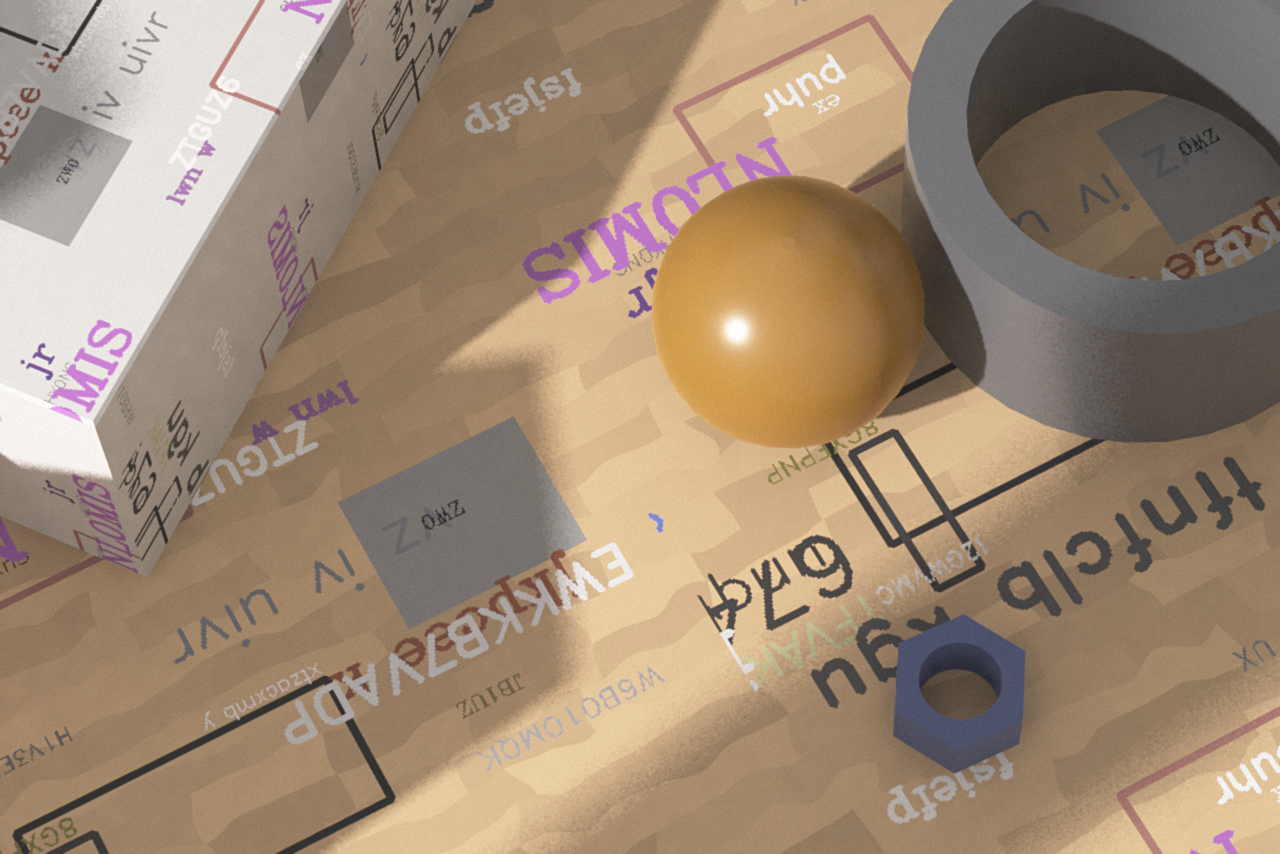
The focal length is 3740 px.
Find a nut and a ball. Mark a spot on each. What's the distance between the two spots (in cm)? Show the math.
Nut: pixel (973, 656), depth ~ 76.3 cm
Ball: pixel (788, 312), depth ~ 74.9 cm
Difference in the image plane ~ 7.9 cm
Depth difference = 76.3 - 74.9 = 1.4 cm
Distance = sqrt(difference in the image plane**2 + depth difference**2) = sqrt(7.9**2 + 1.4**2) = 8.0 cm
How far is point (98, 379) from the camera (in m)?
0.73
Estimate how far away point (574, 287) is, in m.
0.81
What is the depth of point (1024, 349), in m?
0.77
